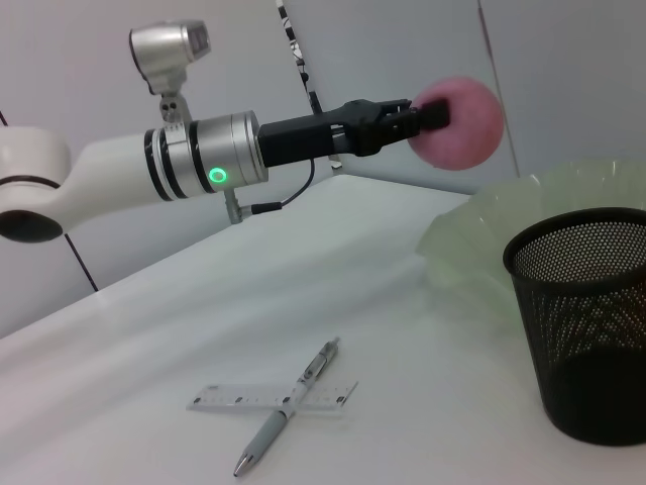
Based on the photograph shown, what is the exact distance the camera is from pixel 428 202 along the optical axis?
0.74 metres

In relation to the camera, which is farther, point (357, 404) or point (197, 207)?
point (197, 207)

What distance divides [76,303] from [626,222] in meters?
0.70

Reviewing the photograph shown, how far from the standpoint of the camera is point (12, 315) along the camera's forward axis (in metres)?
0.81

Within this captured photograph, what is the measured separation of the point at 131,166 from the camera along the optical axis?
0.43m

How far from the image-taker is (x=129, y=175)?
0.43m

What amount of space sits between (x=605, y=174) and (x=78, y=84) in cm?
64.0

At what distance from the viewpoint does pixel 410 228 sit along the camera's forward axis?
0.69 meters

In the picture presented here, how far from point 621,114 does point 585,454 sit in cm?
30.0

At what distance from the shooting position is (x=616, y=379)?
310 millimetres

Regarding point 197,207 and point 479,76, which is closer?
point 479,76

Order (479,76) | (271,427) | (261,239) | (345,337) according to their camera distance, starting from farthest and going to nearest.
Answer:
(261,239)
(479,76)
(345,337)
(271,427)

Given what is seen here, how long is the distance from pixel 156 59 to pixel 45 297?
53.3 centimetres

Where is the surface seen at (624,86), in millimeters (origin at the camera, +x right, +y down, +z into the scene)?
(235, -126, 492)

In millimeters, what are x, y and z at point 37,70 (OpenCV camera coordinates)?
(-366, -218, 775)

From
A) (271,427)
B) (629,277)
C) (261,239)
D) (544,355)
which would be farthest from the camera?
(261,239)

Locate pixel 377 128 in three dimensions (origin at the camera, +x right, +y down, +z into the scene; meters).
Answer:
(0.033, -0.080, 0.424)

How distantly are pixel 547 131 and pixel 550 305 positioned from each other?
12.91 inches

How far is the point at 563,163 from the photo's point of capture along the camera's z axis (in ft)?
1.81

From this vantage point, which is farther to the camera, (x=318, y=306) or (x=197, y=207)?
(x=197, y=207)

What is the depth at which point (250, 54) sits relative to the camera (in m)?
0.89

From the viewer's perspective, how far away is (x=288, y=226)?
0.83 meters

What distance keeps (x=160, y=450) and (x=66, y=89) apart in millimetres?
532
